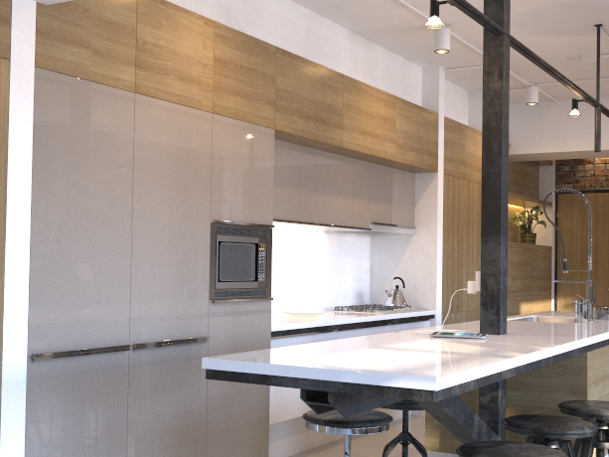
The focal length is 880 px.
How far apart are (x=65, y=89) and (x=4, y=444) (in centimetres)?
144

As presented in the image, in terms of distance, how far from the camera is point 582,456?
3785mm

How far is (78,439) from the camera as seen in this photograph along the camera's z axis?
3698 mm

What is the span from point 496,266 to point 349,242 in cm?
307

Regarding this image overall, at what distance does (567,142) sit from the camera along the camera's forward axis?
8.61 metres

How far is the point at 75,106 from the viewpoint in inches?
145

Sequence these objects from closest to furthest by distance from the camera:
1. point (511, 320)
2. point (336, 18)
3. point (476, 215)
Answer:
point (511, 320) < point (336, 18) < point (476, 215)

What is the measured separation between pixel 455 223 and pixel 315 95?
2.55m

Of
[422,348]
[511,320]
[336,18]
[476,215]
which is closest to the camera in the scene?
[422,348]

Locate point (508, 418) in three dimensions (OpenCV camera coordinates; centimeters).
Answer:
(80, 75, 348)

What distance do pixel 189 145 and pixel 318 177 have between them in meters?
1.68

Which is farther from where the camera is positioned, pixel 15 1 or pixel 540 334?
pixel 540 334

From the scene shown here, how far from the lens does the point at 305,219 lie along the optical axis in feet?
18.9

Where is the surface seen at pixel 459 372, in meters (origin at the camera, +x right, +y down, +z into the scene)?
(0.46, 0.43, 2.63)

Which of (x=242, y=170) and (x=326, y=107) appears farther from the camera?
(x=326, y=107)

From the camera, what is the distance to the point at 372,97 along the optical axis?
6165mm

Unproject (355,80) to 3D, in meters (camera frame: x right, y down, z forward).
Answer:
(0.34, -0.99, 5.94)

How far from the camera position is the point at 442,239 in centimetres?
731

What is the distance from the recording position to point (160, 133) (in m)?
4.17

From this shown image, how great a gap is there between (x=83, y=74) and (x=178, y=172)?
745 millimetres

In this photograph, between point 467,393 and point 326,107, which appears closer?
point 467,393

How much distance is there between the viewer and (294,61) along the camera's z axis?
207 inches

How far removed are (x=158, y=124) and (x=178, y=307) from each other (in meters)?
0.89
